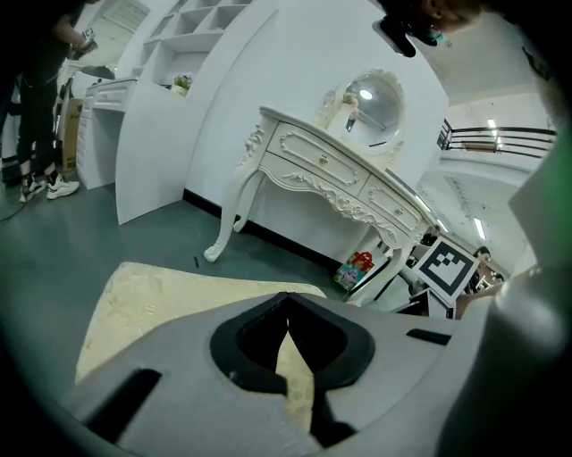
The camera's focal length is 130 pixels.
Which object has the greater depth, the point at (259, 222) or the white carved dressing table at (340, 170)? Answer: the point at (259, 222)
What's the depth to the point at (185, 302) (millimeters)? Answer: 116 millimeters
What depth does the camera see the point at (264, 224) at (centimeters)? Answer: 104.6 centimeters
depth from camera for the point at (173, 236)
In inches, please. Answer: 25.8 inches
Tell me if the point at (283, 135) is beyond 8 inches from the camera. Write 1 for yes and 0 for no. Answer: 1
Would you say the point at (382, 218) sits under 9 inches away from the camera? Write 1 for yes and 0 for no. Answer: 0
